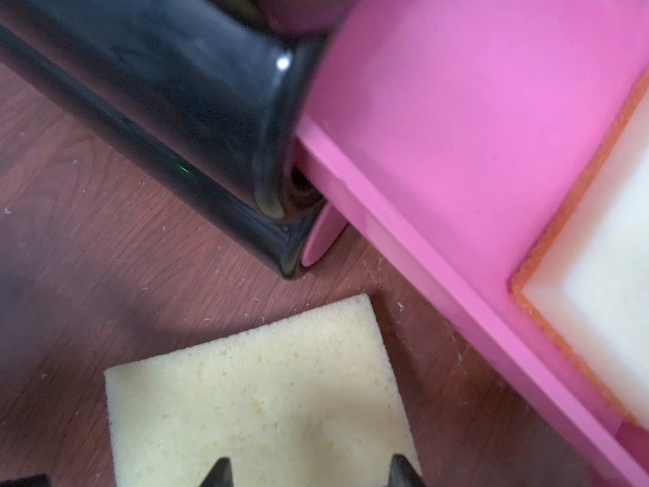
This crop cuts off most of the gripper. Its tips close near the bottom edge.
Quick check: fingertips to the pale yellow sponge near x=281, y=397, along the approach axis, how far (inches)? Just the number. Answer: 1.7
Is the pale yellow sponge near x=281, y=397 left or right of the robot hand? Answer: left
